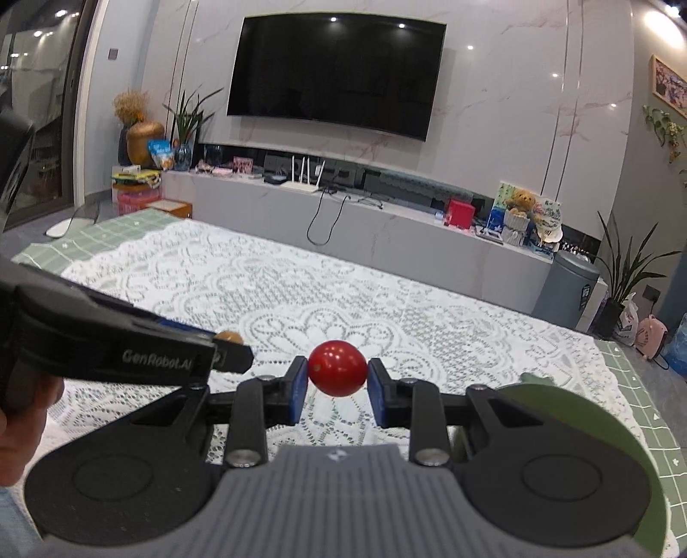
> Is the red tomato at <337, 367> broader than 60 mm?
No.
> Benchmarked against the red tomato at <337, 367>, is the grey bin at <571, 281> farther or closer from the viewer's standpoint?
farther
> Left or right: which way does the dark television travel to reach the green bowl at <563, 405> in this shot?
right
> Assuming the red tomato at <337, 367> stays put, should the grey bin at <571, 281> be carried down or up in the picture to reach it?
down
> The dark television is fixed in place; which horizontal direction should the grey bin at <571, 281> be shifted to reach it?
left
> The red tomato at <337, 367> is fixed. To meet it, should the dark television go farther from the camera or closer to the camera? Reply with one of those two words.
closer
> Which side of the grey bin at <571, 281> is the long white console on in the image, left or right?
left
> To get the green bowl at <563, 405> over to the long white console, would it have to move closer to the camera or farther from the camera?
farther
